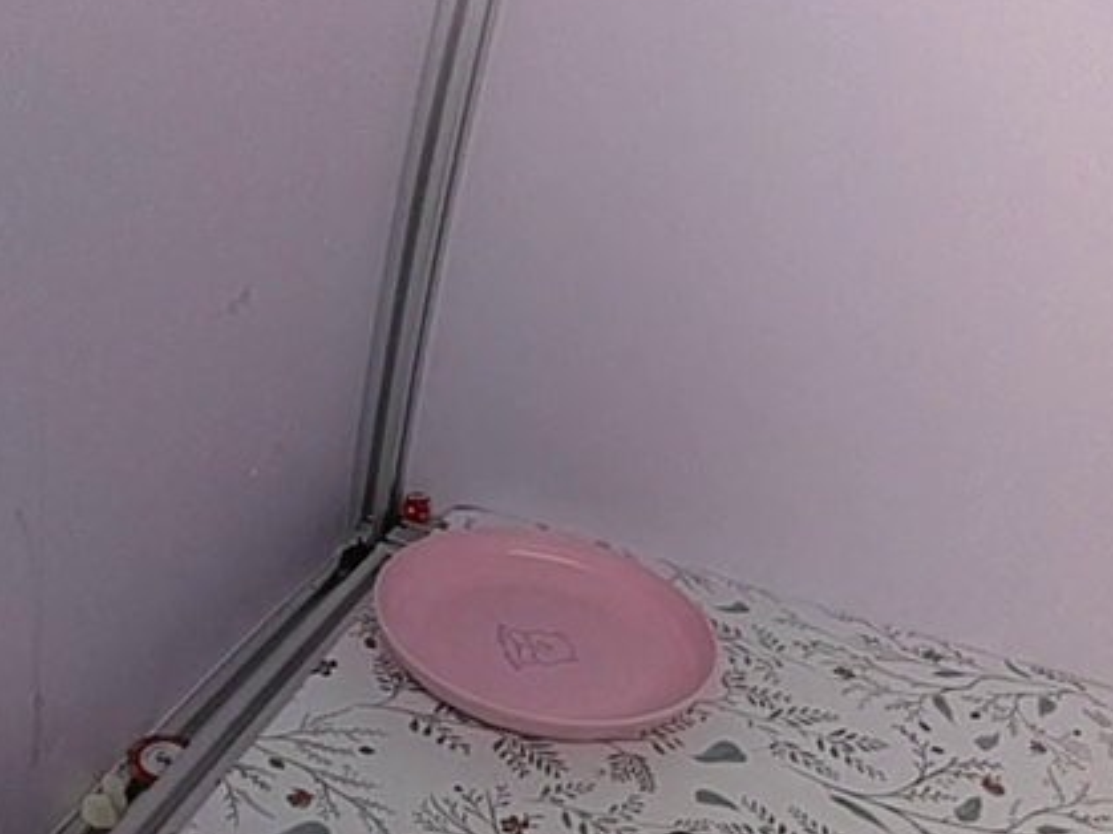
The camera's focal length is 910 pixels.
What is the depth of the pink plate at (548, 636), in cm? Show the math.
Actual size ≈ 19.3 cm
Opposite edges: (381, 624), (715, 645)
Apparent size = sqrt((715 - 381)^2 + (645 - 624)^2) = 335 px
Distance = focal length * actual size / apparent size = 910 * 19.3 / 335 = 52.4 cm
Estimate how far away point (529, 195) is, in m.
0.585
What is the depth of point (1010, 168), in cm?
52.3
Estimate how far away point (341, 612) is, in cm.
53.6
